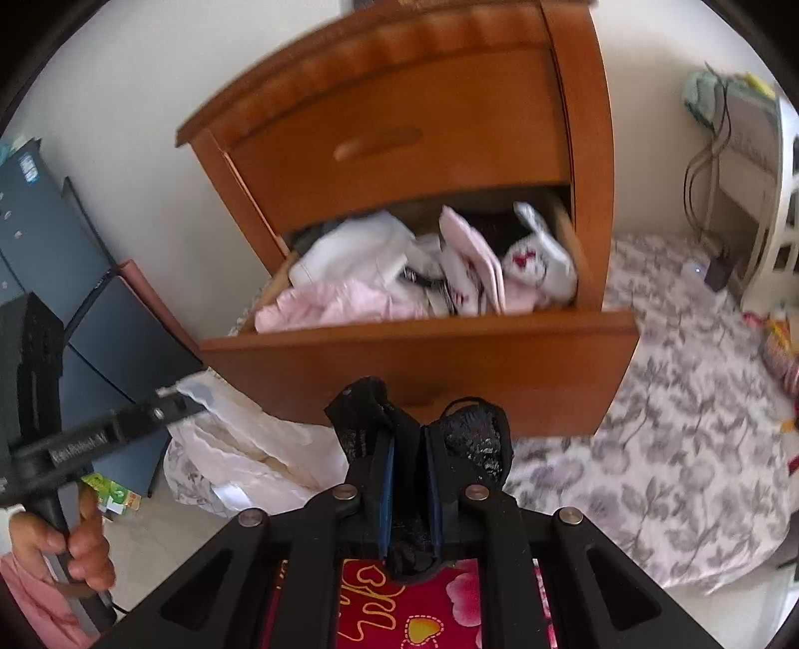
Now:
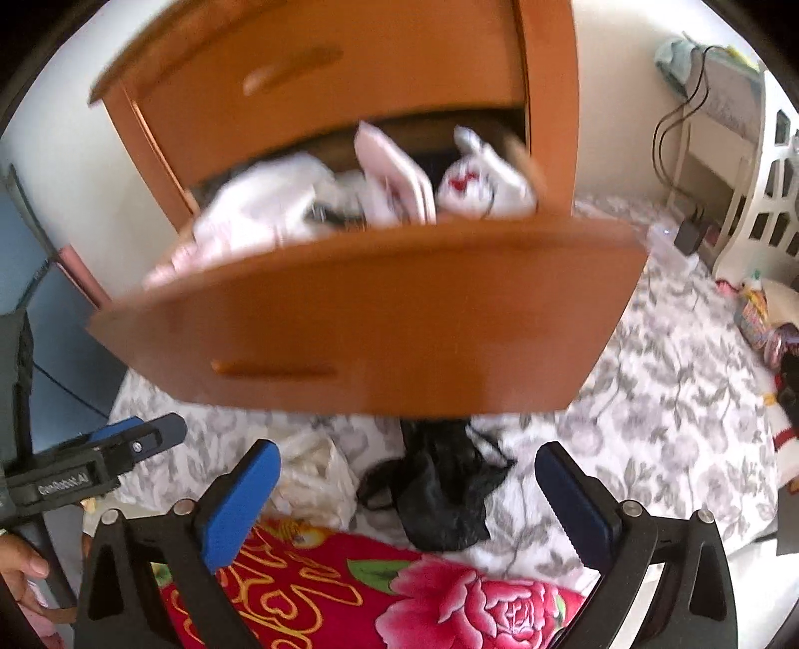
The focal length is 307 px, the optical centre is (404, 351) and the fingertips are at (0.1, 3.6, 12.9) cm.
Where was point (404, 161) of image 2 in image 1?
[481, 244]
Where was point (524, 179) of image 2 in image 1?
[569, 258]
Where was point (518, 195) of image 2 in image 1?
[564, 270]
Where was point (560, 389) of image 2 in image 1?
[588, 423]
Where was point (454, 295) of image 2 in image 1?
[518, 359]
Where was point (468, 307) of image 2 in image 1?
[526, 367]
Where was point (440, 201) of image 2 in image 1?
[506, 272]
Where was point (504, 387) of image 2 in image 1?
[546, 416]
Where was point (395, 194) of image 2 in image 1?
[472, 266]
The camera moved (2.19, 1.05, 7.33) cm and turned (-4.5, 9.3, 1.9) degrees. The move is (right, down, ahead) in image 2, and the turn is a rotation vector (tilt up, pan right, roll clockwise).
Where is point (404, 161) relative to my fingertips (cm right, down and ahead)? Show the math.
Same point in image 1: (481, 244)
Lens distortion: too large to triangulate
Depth by eye ≈ 16.2 cm
Right of the camera ≈ 0.0 cm
Down from the camera ≈ -11.7 cm
Offset = (right, down, depth) − fingertips = (0.0, -11.7, 16.2) − (0.1, 3.6, 12.9) = (-0.1, -15.3, 3.3) cm
Between the fingers? no
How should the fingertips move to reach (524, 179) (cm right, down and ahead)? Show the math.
Same point in image 1: (569, 258)
Lens distortion: too large to triangulate
Depth by eye ≈ 17.8 cm
Right of the camera ≈ 8.3 cm
Down from the camera ≈ -12.1 cm
Offset = (right, down, depth) − fingertips = (8.3, -12.1, 17.8) − (0.1, 3.6, 12.9) = (8.2, -15.7, 4.9) cm
Between the fingers? no
